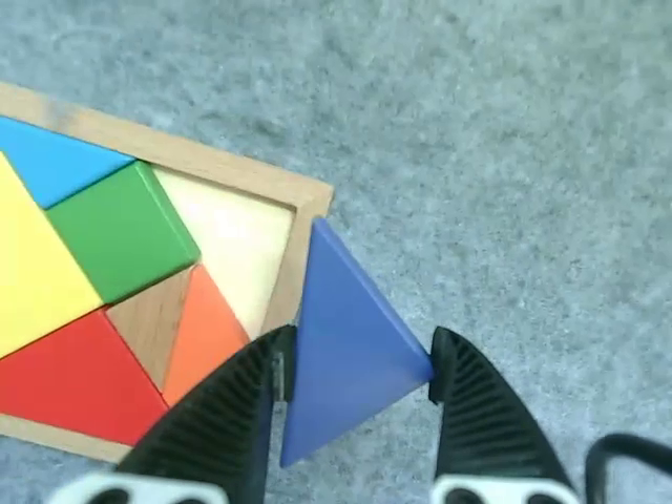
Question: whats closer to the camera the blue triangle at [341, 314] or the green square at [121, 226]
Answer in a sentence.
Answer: The blue triangle is in front.

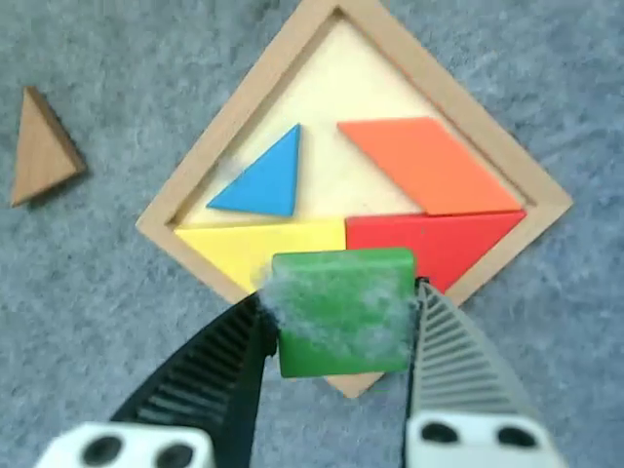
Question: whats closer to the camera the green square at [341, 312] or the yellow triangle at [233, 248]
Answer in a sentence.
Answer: The green square is in front.

